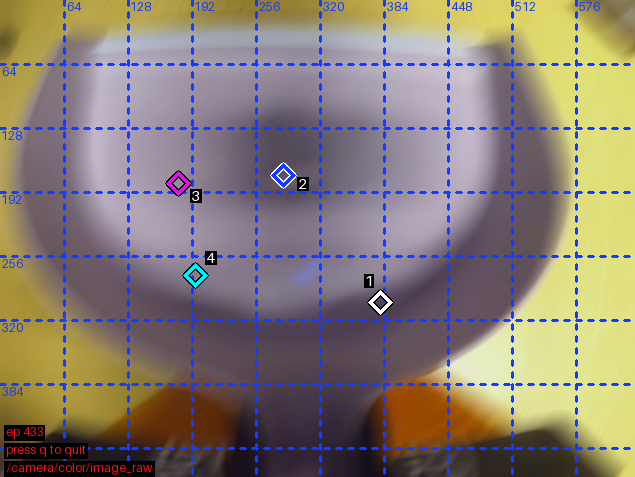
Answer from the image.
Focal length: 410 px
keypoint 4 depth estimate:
0.144 meters
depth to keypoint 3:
0.147 meters
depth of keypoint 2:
0.149 meters
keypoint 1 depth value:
0.146 meters
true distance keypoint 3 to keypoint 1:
0.091 meters
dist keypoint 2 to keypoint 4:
0.054 meters
